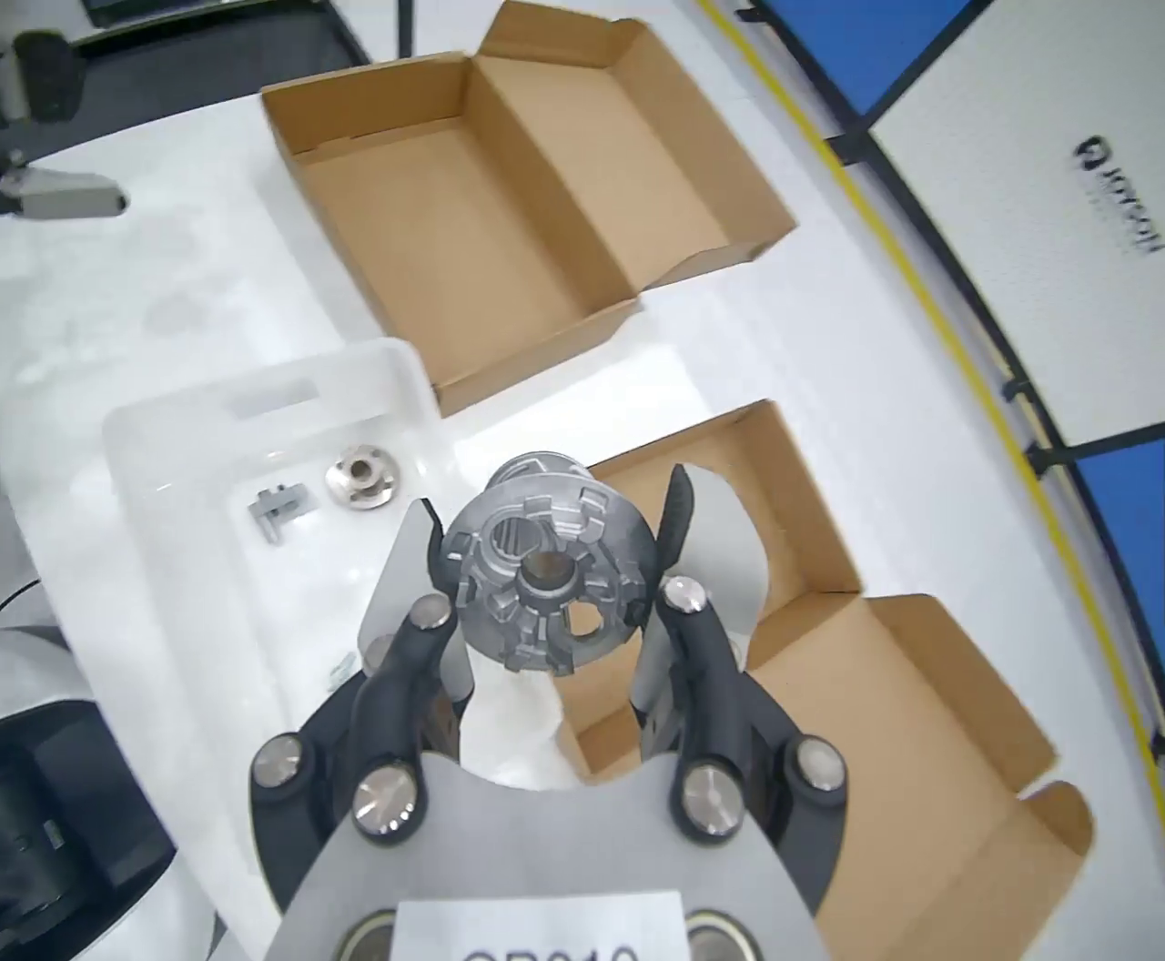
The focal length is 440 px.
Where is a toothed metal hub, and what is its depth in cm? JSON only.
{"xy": [548, 559], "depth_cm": 11.3}
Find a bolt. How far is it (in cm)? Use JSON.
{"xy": [714, 802], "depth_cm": 5.5}
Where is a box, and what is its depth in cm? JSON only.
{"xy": [503, 198], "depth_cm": 46.2}
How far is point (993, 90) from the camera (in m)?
1.080
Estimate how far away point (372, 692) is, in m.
0.072
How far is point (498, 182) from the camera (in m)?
0.463
